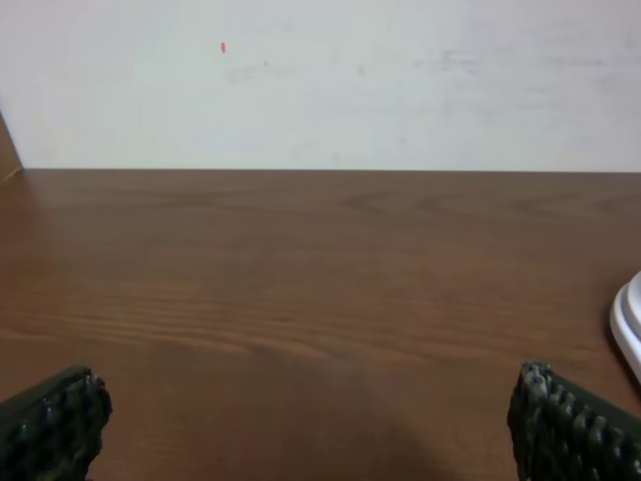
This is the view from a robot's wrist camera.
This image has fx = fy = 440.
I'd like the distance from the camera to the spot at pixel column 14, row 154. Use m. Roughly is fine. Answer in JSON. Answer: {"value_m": 0.66}
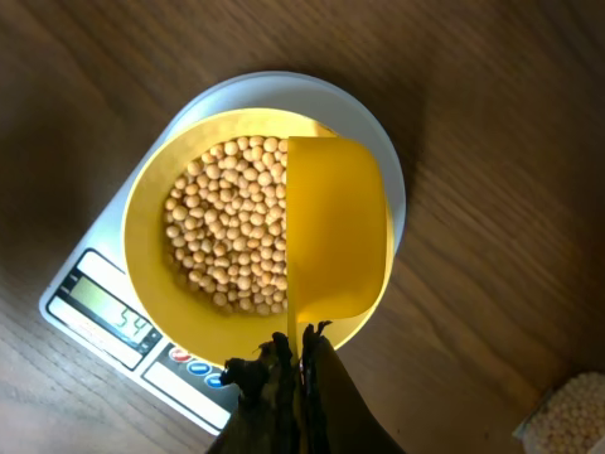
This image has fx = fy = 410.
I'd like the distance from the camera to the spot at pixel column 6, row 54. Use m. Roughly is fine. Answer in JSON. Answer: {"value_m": 0.23}
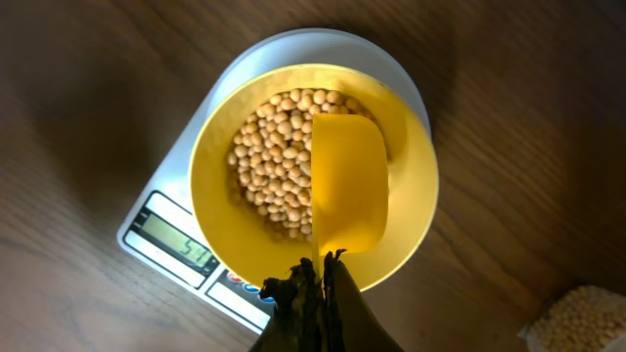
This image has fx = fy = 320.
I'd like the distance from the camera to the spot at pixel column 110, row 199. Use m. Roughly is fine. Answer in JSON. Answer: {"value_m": 0.24}
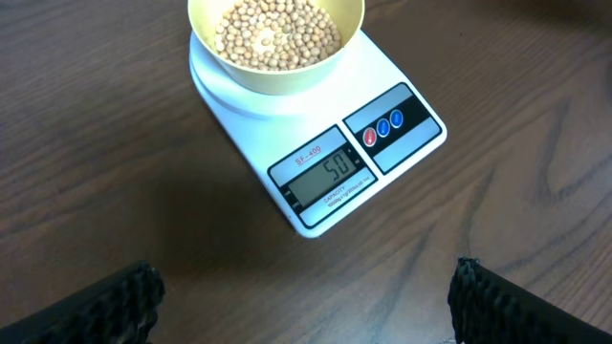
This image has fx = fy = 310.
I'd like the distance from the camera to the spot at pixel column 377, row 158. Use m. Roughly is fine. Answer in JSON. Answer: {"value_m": 0.25}
